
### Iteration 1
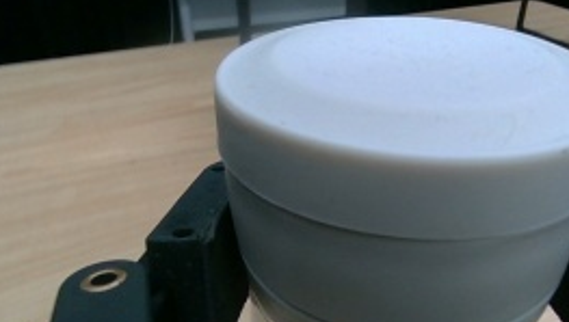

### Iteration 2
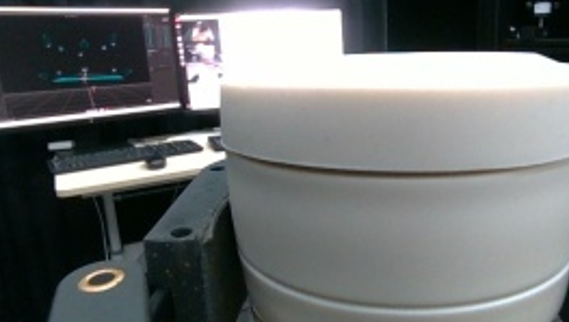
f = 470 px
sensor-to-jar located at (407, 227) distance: 0.06 metres
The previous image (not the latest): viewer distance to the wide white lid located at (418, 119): 0.06 metres
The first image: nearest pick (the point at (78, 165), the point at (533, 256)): the point at (533, 256)
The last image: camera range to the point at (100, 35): 1.77 metres
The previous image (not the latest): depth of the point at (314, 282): 0.06 metres
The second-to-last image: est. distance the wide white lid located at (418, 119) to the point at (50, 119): 0.35 metres
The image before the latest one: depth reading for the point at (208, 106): 0.37 metres
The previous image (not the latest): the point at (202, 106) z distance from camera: 0.37 metres
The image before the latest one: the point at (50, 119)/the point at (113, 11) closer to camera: the point at (50, 119)
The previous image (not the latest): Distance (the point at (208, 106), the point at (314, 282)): 0.31 metres
